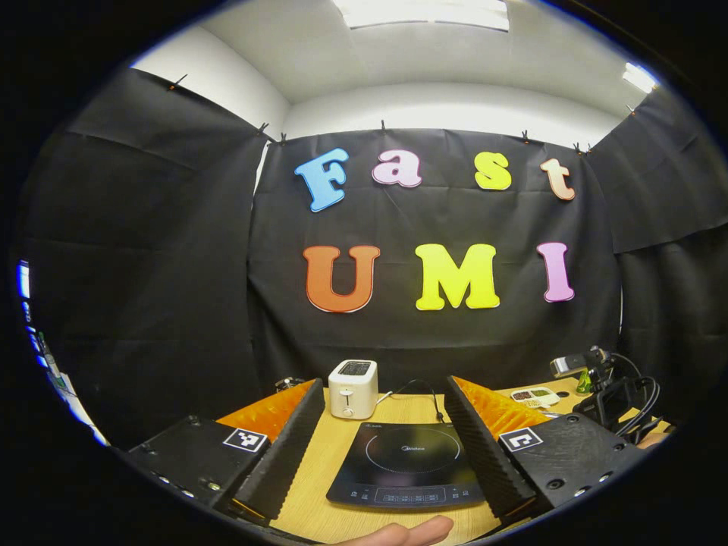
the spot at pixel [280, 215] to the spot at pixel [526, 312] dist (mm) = 1191
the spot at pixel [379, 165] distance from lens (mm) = 1047
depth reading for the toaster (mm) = 592
